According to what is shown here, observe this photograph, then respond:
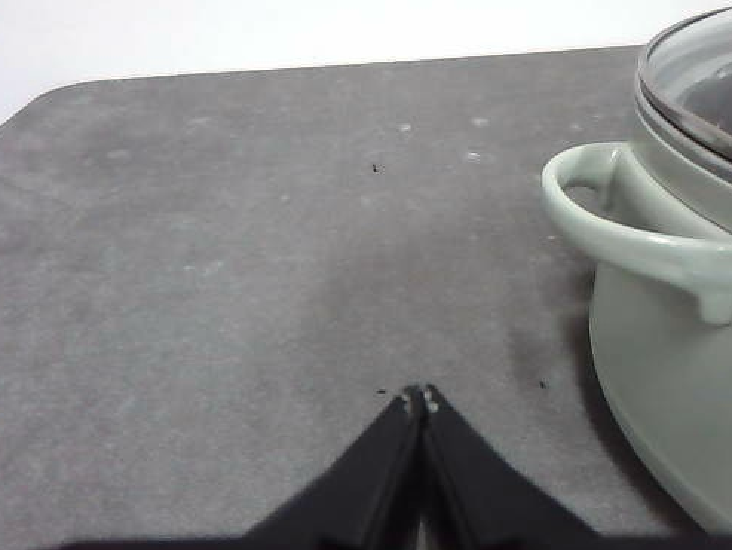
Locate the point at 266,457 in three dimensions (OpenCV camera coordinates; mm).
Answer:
(-40, 74, 281)

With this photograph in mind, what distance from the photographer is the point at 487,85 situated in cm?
64.6

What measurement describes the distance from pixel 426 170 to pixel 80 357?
266 mm

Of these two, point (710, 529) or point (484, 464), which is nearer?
point (484, 464)

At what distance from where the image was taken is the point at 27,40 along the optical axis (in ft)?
2.423

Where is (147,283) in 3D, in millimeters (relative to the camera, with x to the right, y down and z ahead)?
(-125, 5, 400)

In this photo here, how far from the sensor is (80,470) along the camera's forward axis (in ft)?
0.937

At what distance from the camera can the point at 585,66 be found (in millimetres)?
672

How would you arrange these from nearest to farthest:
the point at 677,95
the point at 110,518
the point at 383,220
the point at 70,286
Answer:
the point at 677,95, the point at 110,518, the point at 70,286, the point at 383,220

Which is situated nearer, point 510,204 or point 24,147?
point 510,204

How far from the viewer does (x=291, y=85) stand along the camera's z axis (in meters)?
0.691

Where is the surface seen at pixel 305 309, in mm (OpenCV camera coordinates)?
(-32, 19, 363)

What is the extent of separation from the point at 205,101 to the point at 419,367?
0.446 meters

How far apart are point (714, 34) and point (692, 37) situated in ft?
0.042

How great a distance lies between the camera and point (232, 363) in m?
0.332

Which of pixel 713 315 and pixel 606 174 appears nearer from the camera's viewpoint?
pixel 713 315

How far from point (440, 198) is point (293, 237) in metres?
0.104

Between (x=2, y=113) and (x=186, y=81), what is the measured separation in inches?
8.69

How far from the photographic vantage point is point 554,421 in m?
0.280

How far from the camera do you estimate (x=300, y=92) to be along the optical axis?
671 millimetres

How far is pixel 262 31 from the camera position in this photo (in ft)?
2.375

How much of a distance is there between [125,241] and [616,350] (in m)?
0.320

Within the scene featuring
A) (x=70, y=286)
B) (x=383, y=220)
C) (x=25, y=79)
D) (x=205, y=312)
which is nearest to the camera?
(x=205, y=312)
